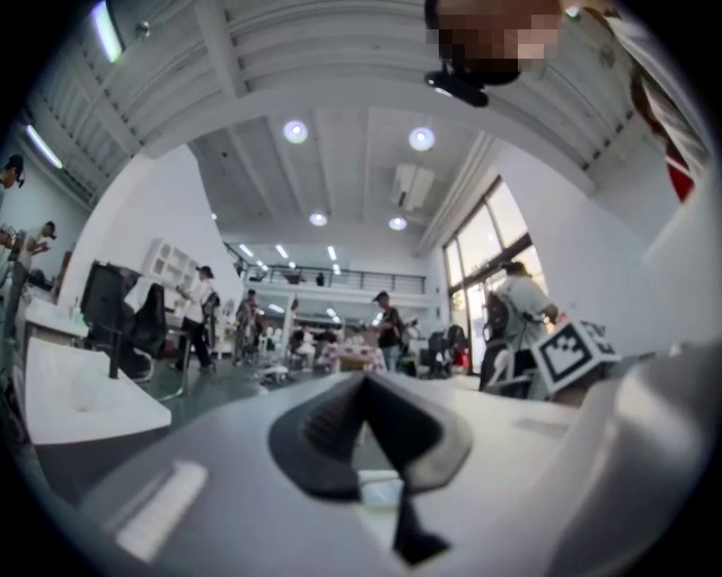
The depth of point [437, 352] is 3.56 m.
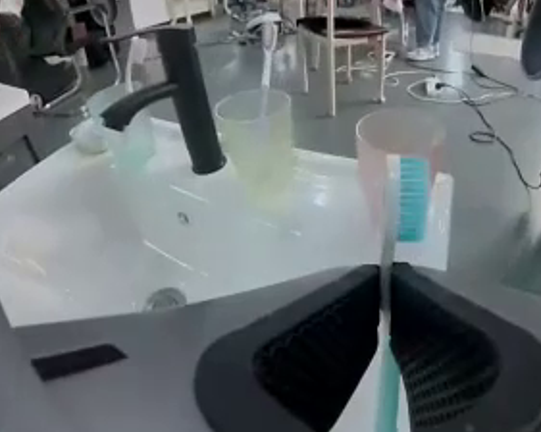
The depth of point [297, 68] is 1.98 m.
